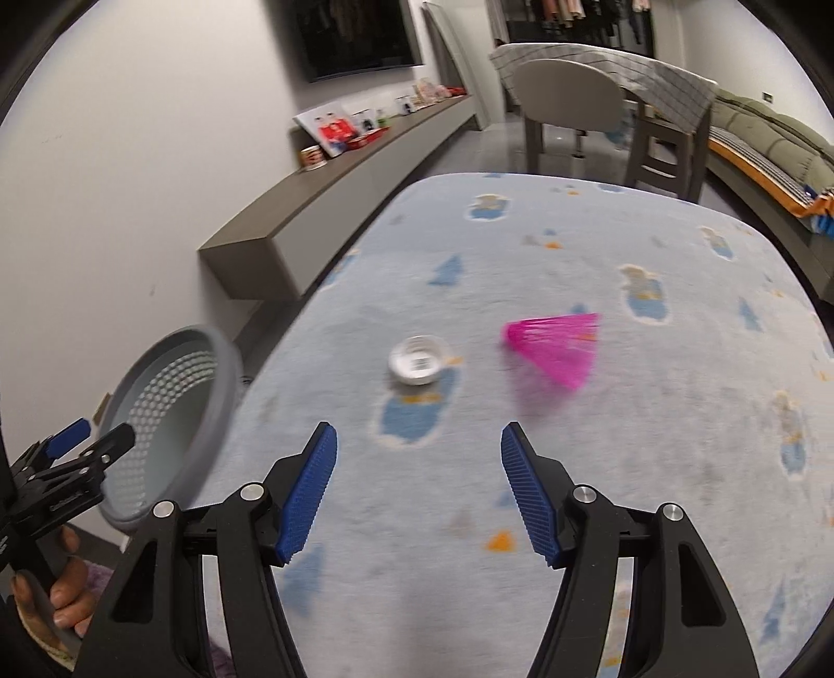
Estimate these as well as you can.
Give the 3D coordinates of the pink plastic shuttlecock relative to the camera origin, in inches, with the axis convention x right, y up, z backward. (3.6, 0.2, -7.8)
